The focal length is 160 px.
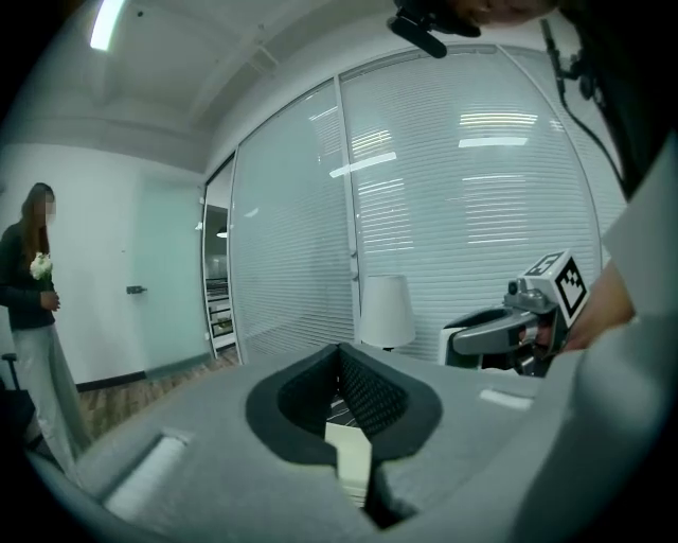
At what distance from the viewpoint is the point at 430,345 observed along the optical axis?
51.3 centimetres

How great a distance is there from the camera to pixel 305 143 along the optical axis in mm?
781

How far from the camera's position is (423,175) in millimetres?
512

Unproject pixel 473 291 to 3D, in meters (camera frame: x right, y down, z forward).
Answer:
(0.460, 0.077, 0.446)

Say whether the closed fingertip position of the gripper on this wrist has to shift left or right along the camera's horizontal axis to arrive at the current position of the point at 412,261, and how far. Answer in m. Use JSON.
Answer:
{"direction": "right", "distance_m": 0.264}

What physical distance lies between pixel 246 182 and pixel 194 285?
55.76 inches

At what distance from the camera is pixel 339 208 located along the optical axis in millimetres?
690

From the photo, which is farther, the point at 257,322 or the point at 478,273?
the point at 257,322

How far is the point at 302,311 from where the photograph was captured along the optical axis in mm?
804

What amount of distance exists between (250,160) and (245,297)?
3.569 feet

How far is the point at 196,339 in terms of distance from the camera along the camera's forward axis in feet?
4.84

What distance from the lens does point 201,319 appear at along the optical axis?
5.167 feet

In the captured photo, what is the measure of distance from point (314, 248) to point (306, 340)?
48.6 centimetres

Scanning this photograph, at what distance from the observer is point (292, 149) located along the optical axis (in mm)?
826

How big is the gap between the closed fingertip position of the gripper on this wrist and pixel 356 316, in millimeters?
558

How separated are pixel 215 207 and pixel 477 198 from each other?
8.605 ft

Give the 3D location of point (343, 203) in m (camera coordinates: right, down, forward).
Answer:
(0.027, -0.291, 0.678)

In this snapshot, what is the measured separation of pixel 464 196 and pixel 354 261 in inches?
18.96

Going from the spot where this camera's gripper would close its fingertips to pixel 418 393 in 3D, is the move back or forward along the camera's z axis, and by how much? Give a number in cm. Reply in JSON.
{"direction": "back", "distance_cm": 6.4}

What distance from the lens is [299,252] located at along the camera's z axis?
80.4cm

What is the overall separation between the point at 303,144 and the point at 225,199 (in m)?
1.76

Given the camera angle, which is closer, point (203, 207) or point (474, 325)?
point (474, 325)

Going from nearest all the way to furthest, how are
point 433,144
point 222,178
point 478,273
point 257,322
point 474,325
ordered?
1. point 474,325
2. point 478,273
3. point 433,144
4. point 257,322
5. point 222,178

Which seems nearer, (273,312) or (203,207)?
(273,312)

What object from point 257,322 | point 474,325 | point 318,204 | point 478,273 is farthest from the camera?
point 257,322

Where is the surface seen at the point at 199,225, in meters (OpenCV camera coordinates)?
(-1.724, -0.541, 1.595)

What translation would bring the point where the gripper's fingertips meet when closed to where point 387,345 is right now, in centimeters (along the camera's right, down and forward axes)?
(11.0, 13.0, 24.2)
